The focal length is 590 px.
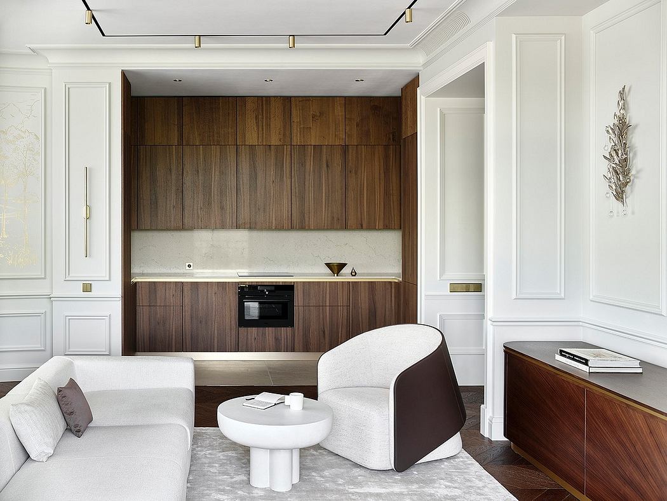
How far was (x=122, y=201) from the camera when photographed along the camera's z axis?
16.7ft

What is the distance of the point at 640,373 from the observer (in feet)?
9.56

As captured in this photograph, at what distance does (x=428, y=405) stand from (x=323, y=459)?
679mm

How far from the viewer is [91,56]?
16.5 ft

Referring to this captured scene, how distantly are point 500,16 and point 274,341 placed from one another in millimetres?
3732

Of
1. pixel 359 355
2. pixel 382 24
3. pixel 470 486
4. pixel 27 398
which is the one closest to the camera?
pixel 27 398

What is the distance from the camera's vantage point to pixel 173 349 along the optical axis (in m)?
5.99

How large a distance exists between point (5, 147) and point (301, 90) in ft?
9.05

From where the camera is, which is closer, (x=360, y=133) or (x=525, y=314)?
(x=525, y=314)

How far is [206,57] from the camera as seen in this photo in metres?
5.10

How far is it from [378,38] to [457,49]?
0.69 metres

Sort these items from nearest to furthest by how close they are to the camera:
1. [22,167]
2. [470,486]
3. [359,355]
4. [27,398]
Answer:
1. [27,398]
2. [470,486]
3. [359,355]
4. [22,167]

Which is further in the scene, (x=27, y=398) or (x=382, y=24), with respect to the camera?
(x=382, y=24)

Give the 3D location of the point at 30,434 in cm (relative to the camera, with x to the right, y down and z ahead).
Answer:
(-117, 71, 229)

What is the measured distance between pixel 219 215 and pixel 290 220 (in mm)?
746

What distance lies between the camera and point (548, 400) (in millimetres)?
3156

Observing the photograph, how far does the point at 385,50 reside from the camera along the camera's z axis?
5.09 m

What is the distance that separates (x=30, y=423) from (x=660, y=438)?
2453mm

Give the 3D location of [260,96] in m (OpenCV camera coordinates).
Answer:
(-0.76, -1.60, 6.15)

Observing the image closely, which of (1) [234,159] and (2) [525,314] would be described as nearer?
(2) [525,314]

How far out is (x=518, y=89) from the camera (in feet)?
12.4

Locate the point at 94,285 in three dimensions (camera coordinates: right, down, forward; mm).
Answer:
(-2048, 302, 5086)

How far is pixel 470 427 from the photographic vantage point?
4102 mm
